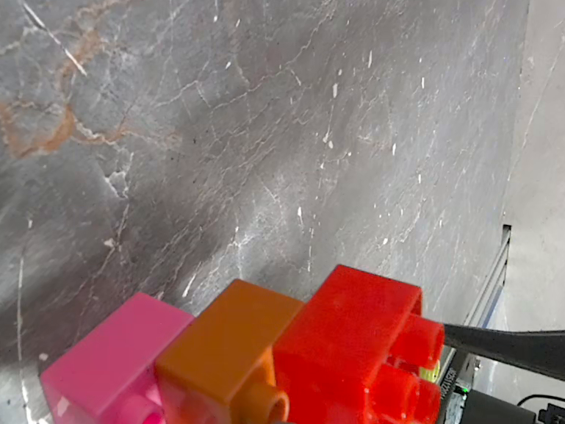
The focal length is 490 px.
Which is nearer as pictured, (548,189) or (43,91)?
(43,91)

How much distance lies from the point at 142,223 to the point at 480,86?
14.86 inches

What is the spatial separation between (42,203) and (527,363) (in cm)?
15.5

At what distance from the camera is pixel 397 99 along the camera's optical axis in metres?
0.269

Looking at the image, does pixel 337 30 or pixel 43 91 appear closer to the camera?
pixel 43 91

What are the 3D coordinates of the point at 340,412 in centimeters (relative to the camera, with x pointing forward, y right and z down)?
(10.1, 0.9, 3.5)

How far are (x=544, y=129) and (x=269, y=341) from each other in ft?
2.272

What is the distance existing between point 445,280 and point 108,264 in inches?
14.50

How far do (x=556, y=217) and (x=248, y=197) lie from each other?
689 mm

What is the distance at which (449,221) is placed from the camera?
0.418 metres

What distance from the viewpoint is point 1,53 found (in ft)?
0.251

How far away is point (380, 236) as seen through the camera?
0.280 m

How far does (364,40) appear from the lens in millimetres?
219

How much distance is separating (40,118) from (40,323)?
0.040 meters

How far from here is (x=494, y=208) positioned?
59.8 centimetres

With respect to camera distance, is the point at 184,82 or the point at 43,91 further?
the point at 184,82

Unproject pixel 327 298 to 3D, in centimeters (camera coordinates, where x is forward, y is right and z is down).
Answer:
(11.6, 0.8, 1.7)

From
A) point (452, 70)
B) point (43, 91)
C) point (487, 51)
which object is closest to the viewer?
point (43, 91)

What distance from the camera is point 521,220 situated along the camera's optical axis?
76.9cm

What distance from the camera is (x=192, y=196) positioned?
13.2 centimetres

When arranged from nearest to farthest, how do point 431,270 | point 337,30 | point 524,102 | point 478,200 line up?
point 337,30, point 431,270, point 478,200, point 524,102

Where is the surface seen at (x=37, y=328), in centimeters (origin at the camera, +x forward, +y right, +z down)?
(9.4, -5.0, 2.3)

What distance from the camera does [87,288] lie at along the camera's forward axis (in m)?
0.104
